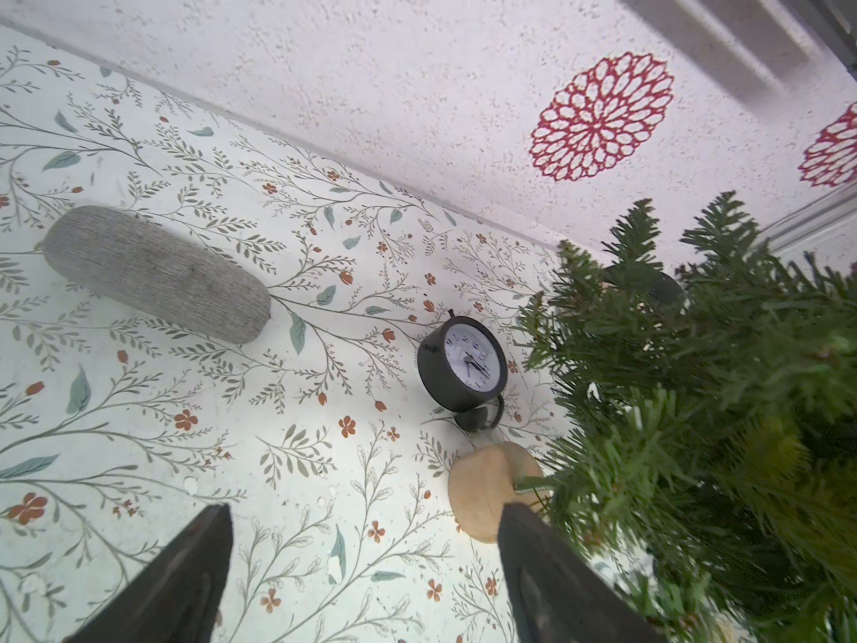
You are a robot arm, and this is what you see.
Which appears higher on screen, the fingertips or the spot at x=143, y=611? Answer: the fingertips
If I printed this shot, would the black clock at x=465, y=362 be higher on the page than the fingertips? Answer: yes
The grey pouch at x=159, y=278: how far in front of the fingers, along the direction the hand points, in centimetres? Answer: ~18.5 cm
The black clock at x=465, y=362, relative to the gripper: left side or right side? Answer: right
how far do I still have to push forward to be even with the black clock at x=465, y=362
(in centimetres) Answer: ~22.8 cm
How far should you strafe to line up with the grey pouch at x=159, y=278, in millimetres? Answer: 157 mm left
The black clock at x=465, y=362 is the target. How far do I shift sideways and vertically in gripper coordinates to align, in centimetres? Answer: 8.7 cm right and 10.4 cm down
